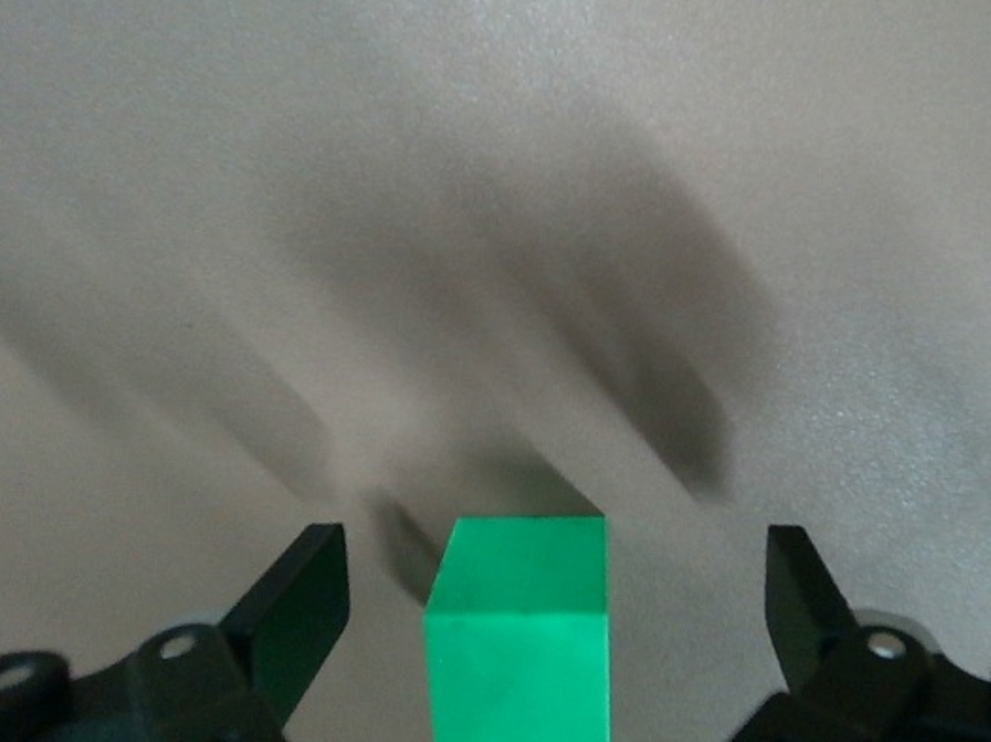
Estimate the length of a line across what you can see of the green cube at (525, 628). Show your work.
True size: about 3.3 cm
Opposite edges: (425, 628), (608, 628)
Size in the image = 608 - 425 = 183 px
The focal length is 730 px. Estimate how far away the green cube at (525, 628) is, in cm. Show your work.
Distance = focal length * true size / size in the image = 730 * 3.3 / 183 = 13.2 cm
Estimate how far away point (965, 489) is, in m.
0.16
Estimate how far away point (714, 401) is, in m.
0.15
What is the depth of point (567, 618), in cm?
12.9
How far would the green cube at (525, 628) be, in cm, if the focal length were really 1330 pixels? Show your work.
Distance = focal length * true size / size in the image = 1330 * 3.3 / 183 = 24.0 cm
